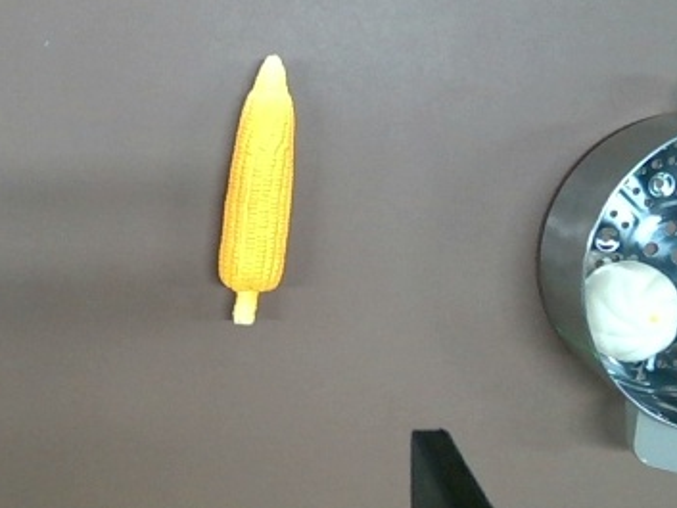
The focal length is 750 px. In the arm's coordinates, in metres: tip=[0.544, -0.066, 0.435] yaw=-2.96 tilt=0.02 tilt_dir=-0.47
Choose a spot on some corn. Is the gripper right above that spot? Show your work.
Corn: pixel (263, 160)
Going straight down, the gripper lands at: (232, 195)
Gap right in the picture ≈ 0.023 m
Gap up in the picture ≈ 0.028 m
Picture right, in the arm's axes = (cos(yaw), sin(yaw)) = (cos(-2.96), sin(-2.96)) = (-0.984, -0.181)
Picture up, in the arm's axes = (-sin(yaw), cos(yaw)) = (0.181, -0.984)
Move = gap right * picture right + gap up * picture up = 0.023 * (-0.984, -0.181) + 0.028 * (0.181, -0.984) = (-0.018, -0.032) m
New position = tip + move = (0.544, -0.066) + (-0.018, -0.032) = (0.526, -0.098) m
Distance to move = sqrt((-0.018)^2 + (-0.032)^2) = 0.037 m
Lined up (within 0.02 m)? 0.037 >= 0.02, so no
